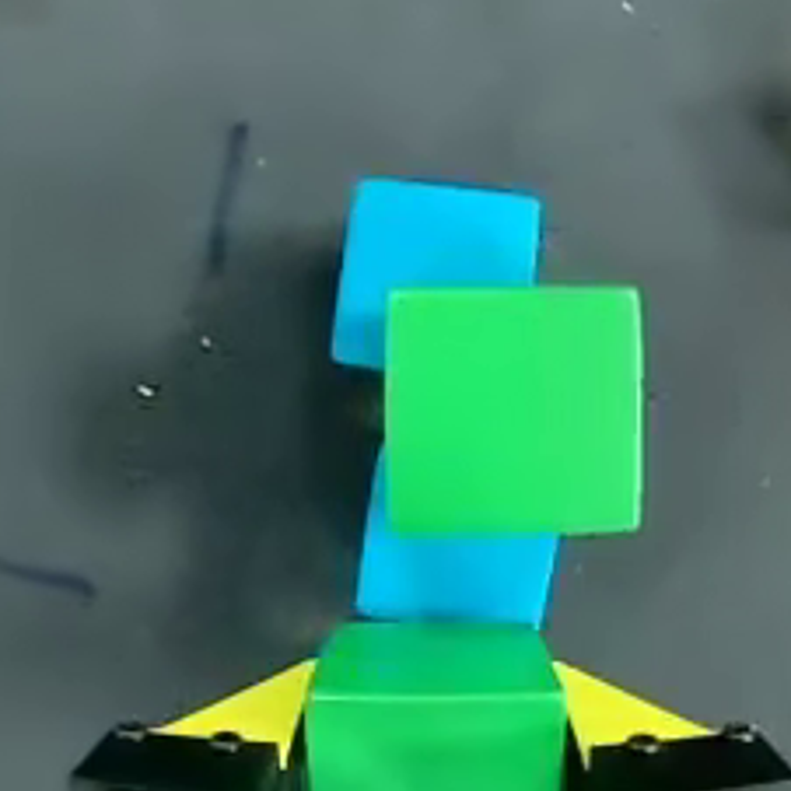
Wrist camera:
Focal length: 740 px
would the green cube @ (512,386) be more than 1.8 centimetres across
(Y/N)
Y

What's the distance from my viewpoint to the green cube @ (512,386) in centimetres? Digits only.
8.4

